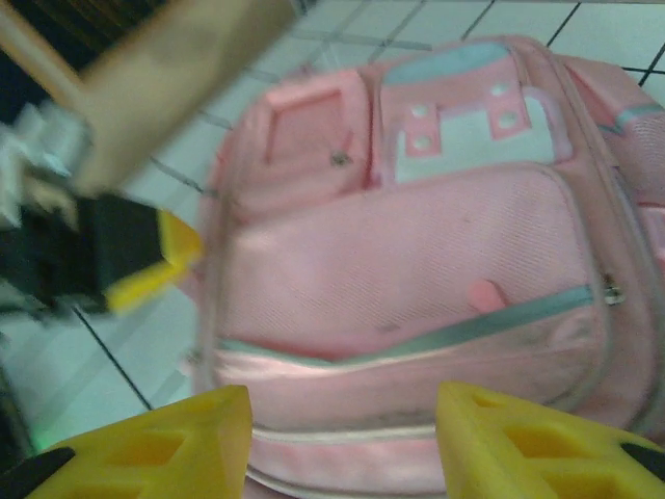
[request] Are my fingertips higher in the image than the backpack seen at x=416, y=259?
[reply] no
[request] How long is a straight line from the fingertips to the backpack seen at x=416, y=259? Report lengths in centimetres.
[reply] 15.0 centimetres
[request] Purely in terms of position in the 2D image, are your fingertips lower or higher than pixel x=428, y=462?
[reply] higher
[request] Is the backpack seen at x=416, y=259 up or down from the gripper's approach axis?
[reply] down
